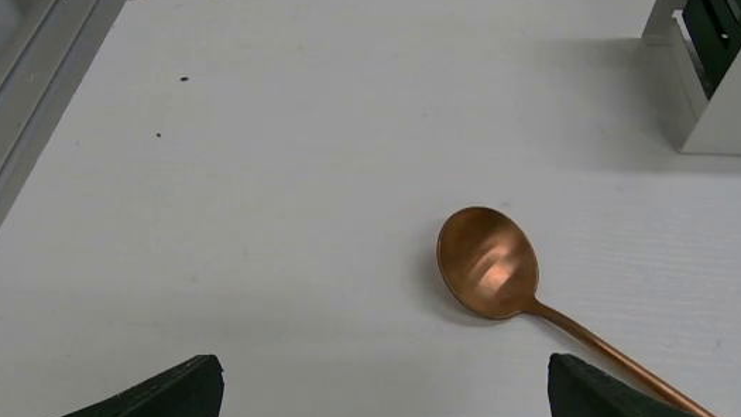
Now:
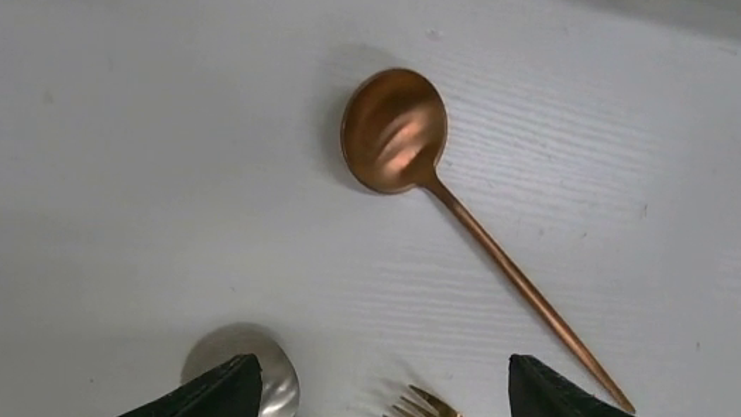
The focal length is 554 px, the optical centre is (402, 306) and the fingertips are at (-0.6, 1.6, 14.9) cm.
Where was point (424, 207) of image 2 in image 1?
[533, 332]
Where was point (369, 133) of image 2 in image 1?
[461, 254]
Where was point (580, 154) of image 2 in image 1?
[675, 276]
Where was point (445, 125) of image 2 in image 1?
[532, 252]
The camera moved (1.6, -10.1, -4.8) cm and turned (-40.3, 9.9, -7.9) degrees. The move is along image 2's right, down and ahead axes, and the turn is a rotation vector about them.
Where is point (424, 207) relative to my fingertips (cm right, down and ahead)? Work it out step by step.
Same point in image 1: (533, 332)
Lens distortion: small
Without the rotation = (533, 332) rotated by (40.3, -9.9, 7.9) degrees = (476, -97)
Disparity in y = -97 - 207 = -304 px
Pixels from centre = -97 - 306 = -403 px
Depth = (focal length * move down - pixels from centre * move ahead) / disparity = (554 * (-10.1) - (-403) * (-4.8)) / (-304) = (-5595.4 - 1934.4) / (-304) = -7529.8 / (-304) = 24.8 cm
Right of the camera = (x - centre x) * depth / focal length = (424 - 402) * 24.8 / 554 = 1.0 cm
Down from the camera = (y - centre y) * depth / focal length = (207 - 306) * 24.8 / 554 = -4.4 cm
From the fingertips = (right, down, depth) - fingertips = (1.0, -4.4, 24.8) - (-0.6, 1.6, 14.9) = (1.6, -6.0, 9.9) cm
Would the fingertips close on that exact spot? no
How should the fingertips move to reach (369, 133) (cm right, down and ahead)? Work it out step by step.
Same point in image 1: (461, 254)
Lens distortion: small
Without the rotation = (461, 254) rotated by (40.3, -9.9, 7.9) degrees = (410, -251)
Disparity in y = -251 - 133 = -384 px
Pixels from centre = -251 - 306 = -557 px
Depth = (focal length * move down - pixels from centre * move ahead) / disparity = (554 * (-10.1) - (-557) * (-4.8)) / (-384) = (-5595.4 - 2673.6) / (-384) = -8269 / (-384) = 21.5 cm
Right of the camera = (x - centre x) * depth / focal length = (369 - 402) * 21.5 / 554 = -1.3 cm
Down from the camera = (y - centre y) * depth / focal length = (133 - 306) * 21.5 / 554 = -6.7 cm
From the fingertips = (right, down, depth) - fingertips = (-1.3, -6.7, 21.5) - (-0.6, 1.6, 14.9) = (-0.7, -8.3, 6.6) cm
Would the fingertips close on that exact spot? no
